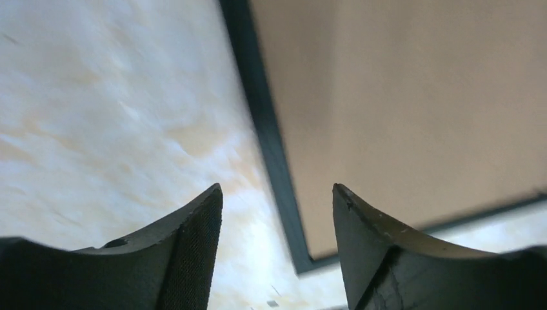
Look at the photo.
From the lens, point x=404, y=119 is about 19.9 centimeters away.
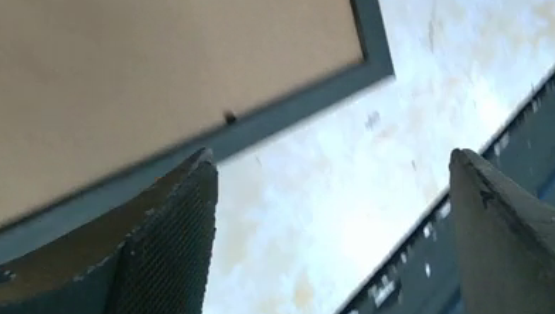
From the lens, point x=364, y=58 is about 32.9 centimeters away.
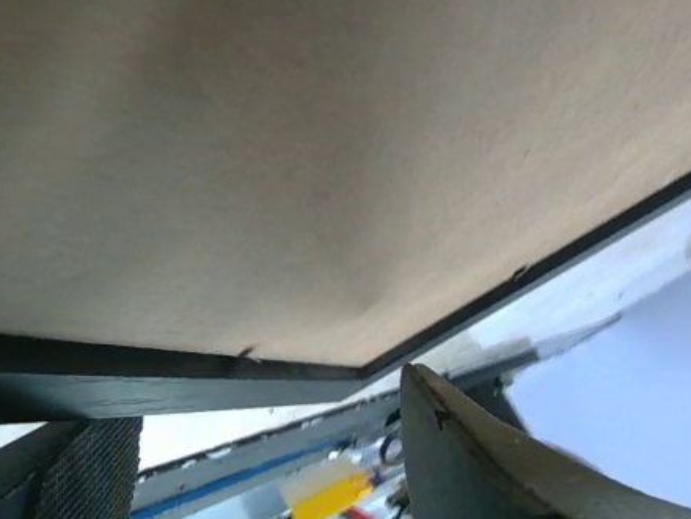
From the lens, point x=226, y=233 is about 9.3 centimeters away.
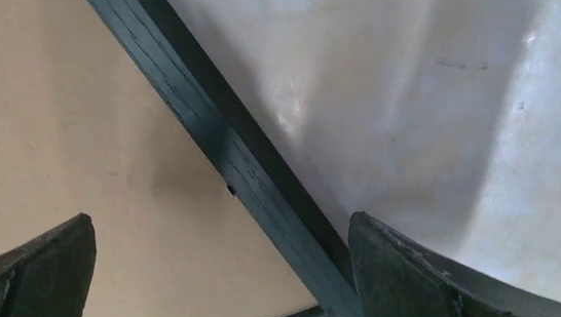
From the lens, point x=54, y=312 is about 10.6 centimeters away.
